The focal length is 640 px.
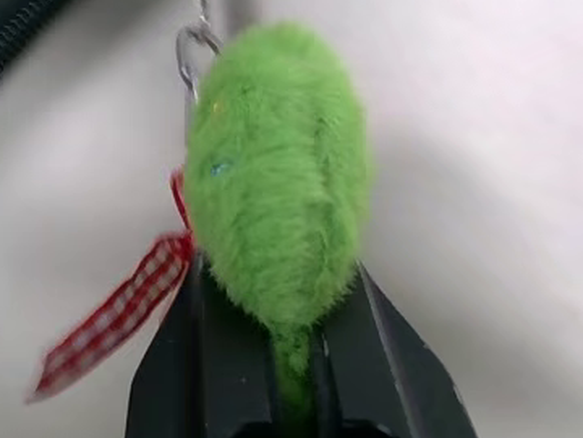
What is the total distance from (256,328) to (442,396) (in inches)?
0.78

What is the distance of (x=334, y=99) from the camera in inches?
3.01

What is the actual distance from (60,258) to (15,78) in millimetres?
42

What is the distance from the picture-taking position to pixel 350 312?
2.80 inches

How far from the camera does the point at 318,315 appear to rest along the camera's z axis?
0.228 ft

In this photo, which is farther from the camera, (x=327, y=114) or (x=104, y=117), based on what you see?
(x=104, y=117)

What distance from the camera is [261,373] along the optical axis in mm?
64

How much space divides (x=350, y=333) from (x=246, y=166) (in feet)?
0.069

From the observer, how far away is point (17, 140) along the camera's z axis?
133 mm

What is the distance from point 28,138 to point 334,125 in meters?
0.086

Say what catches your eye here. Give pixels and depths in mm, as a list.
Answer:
- green tag (276, 182): 69 mm

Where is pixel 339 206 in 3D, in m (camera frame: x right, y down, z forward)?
(0.005, -0.001, 0.071)

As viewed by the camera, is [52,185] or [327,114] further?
[52,185]

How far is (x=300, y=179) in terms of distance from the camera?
0.229 feet

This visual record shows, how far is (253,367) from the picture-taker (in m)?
0.064

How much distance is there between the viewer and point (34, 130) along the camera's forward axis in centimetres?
13.4

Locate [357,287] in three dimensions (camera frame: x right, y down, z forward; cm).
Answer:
(0.7, 0.8, 7.5)
